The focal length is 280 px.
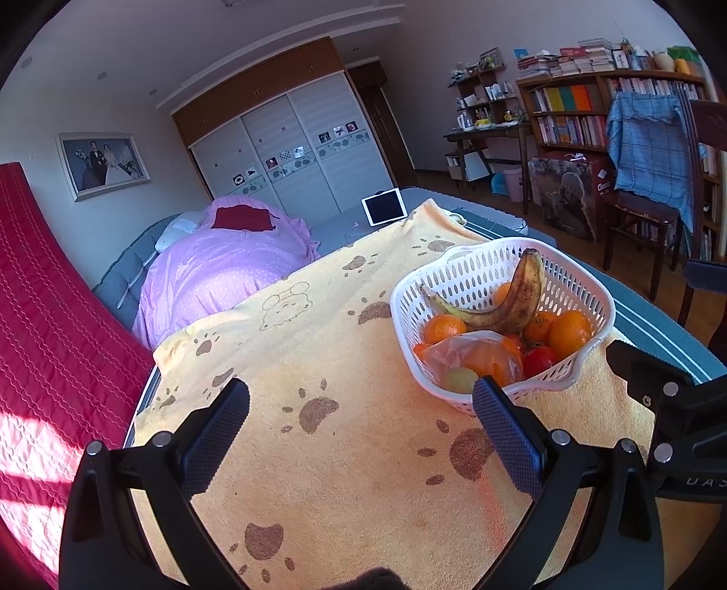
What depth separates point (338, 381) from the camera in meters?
0.289

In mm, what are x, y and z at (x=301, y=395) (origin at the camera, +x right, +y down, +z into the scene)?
(-65, 105, 292)

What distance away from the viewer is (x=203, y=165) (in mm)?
3091

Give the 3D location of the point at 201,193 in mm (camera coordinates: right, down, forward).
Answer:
(-2084, -1397, 3060)

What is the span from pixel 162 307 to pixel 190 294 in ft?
1.043

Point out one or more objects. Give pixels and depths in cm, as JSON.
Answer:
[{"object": "white plastic basket", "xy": [586, 291], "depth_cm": 17.3}, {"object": "yellow paw-print towel", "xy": [327, 372], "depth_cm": 30.5}]

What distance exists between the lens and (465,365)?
0.181 metres

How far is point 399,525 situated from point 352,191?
3.853m

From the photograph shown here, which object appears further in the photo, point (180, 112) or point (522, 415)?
point (180, 112)

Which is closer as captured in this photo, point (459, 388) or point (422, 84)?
point (459, 388)

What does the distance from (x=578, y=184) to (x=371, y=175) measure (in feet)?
9.251

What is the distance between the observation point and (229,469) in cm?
23.3

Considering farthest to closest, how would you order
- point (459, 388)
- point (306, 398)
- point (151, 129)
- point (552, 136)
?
point (151, 129) → point (552, 136) → point (306, 398) → point (459, 388)

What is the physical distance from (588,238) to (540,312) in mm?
1765

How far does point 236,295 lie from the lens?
100.4 cm

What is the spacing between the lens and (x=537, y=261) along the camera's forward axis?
17.5 cm

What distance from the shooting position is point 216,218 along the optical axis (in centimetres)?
176.8

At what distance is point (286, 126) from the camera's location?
3.090 m
